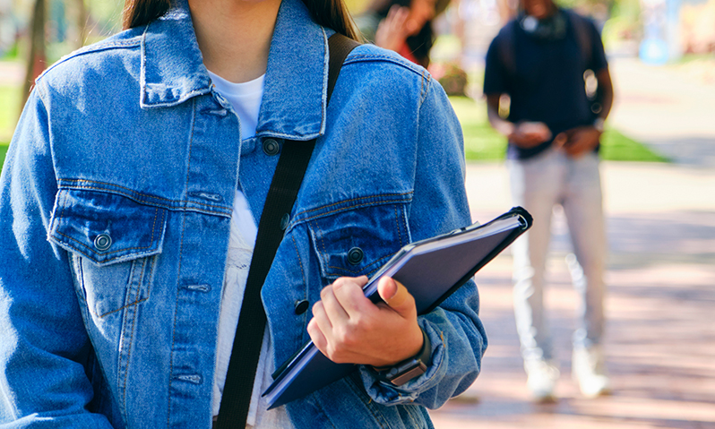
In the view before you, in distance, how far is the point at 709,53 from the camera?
179 ft

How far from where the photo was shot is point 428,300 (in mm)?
1673

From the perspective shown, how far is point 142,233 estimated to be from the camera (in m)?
1.69

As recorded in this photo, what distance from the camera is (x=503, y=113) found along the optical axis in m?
6.11

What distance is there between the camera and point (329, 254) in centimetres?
171

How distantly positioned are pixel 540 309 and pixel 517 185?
627 millimetres

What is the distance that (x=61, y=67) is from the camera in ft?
5.78

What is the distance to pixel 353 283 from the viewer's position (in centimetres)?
154

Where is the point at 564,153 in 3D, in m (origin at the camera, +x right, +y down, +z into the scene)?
(0.98, -0.29, 5.82)

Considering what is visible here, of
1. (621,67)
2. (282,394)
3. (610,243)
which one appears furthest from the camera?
(621,67)

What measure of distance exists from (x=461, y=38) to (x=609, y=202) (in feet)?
140

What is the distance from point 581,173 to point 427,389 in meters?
4.29

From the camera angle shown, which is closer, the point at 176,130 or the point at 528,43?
the point at 176,130

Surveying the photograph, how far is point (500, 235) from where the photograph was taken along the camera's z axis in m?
1.60

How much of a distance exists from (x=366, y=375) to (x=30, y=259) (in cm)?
49

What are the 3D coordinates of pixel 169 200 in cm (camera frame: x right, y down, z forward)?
(-26, -2, 170)

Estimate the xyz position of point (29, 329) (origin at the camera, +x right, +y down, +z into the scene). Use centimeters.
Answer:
(-45, 16, 169)

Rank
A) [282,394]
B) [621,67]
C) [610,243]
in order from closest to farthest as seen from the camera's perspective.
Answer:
1. [282,394]
2. [610,243]
3. [621,67]

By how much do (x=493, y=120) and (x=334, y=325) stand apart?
4670 mm

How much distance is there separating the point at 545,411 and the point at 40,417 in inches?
172

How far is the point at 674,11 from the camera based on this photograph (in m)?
59.3

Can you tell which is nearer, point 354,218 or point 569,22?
point 354,218
